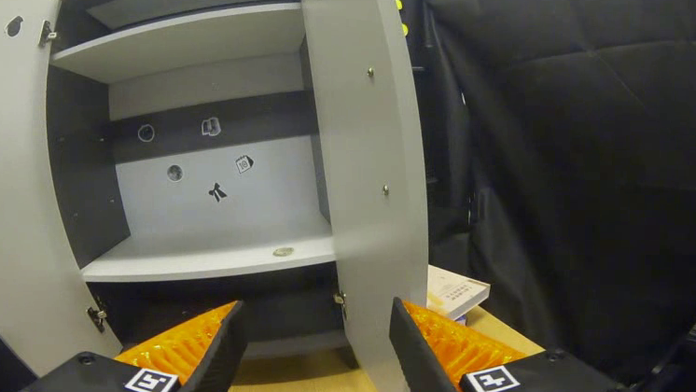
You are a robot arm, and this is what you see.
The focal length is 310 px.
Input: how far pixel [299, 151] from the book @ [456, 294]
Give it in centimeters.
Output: 53.8 cm.
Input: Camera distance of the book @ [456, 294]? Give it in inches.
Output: 24.2 in.
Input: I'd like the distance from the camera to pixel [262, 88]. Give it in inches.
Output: 25.6 in.
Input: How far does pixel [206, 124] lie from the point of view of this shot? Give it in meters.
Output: 0.625 m.
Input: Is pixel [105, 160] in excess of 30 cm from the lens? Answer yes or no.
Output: Yes.
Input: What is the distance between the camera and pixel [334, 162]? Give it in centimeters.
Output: 37.3 cm.
